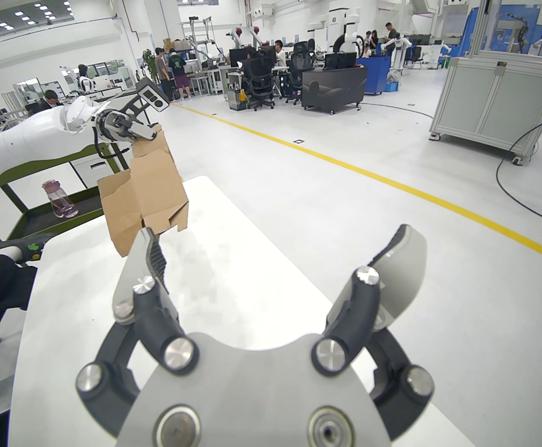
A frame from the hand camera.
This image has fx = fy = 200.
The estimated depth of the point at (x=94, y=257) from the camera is 53.7 centimetres.
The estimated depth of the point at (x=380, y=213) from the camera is 146.9 centimetres.
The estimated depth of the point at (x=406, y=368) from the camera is 6.1 centimetres.
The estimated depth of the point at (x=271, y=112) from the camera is 395.6 centimetres.
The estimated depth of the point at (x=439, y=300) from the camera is 91.9 centimetres.
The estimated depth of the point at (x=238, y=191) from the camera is 186.8 centimetres.
